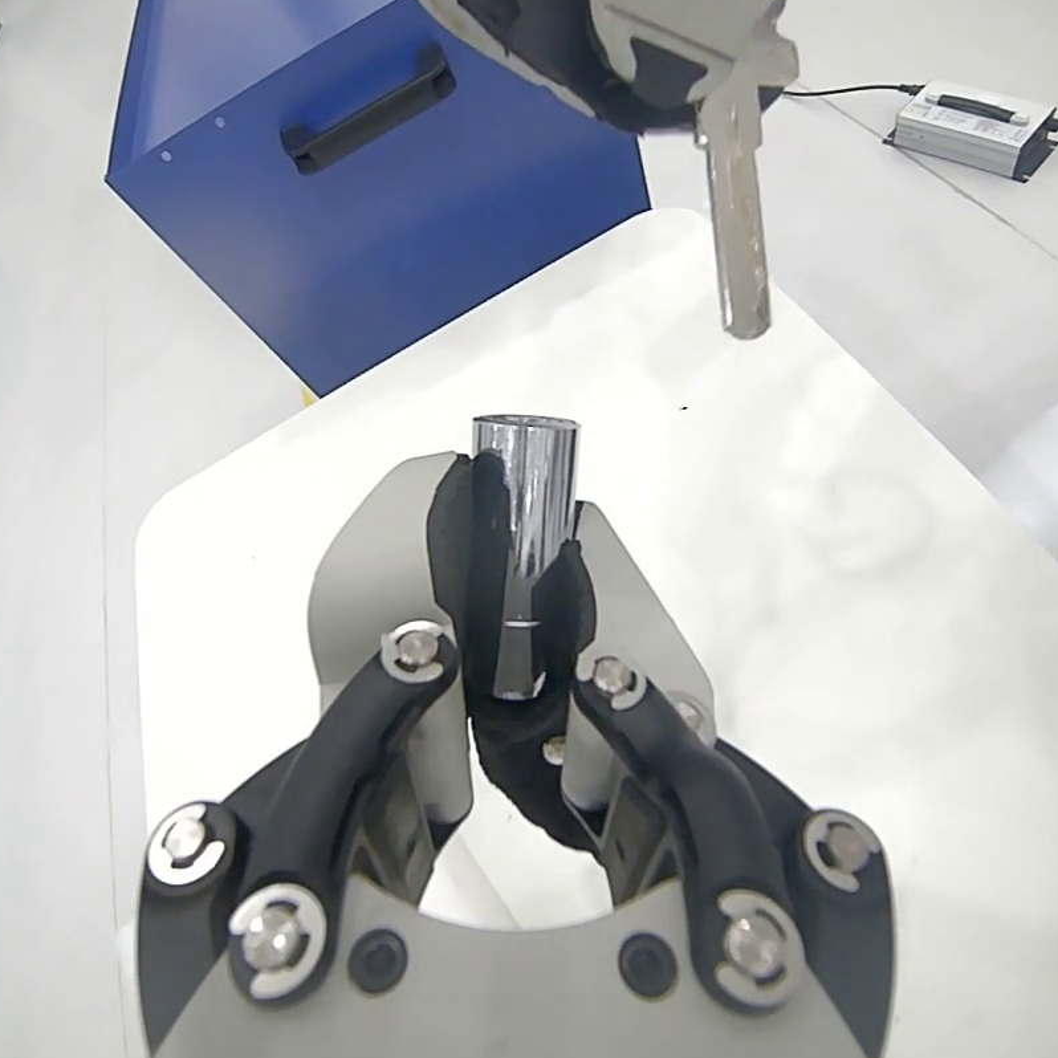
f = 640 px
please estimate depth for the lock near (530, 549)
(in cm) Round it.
11 centimetres
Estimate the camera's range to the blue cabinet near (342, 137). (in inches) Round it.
19 inches
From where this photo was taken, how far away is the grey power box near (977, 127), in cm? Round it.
116 centimetres
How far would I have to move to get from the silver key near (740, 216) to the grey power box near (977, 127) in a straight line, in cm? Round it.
153 centimetres
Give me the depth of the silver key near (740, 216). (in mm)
91 millimetres
